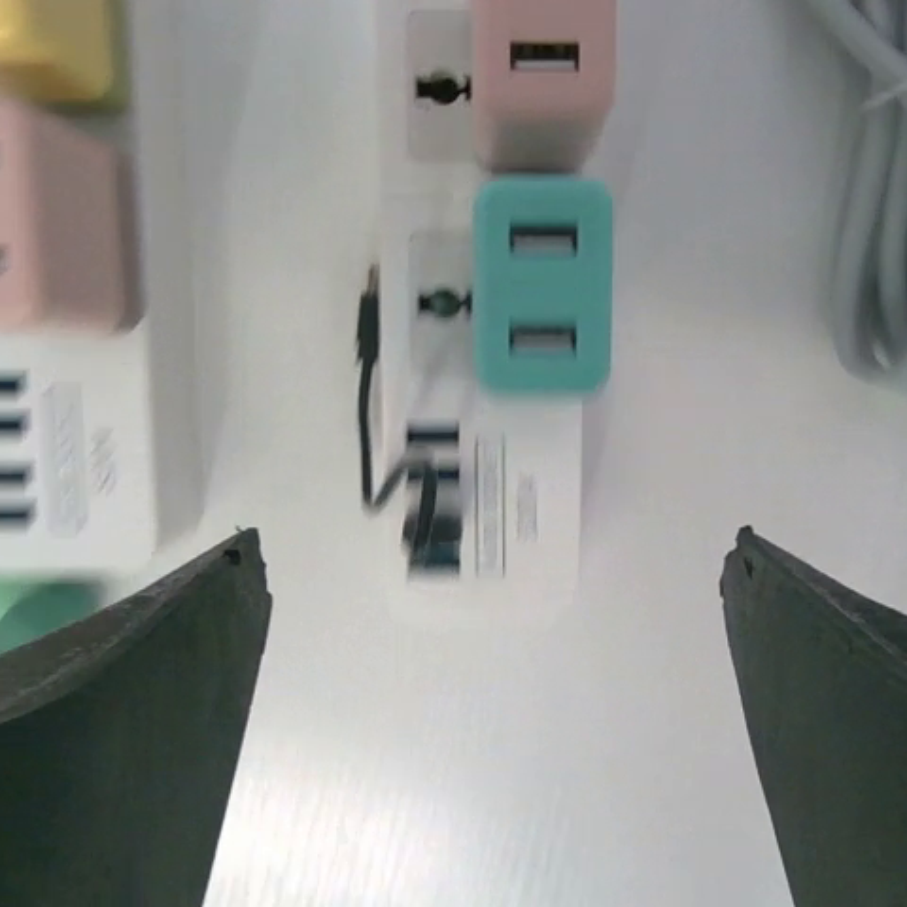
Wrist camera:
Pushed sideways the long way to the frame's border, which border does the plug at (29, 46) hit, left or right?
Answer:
right
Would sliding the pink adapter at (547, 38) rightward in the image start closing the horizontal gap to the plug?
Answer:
no
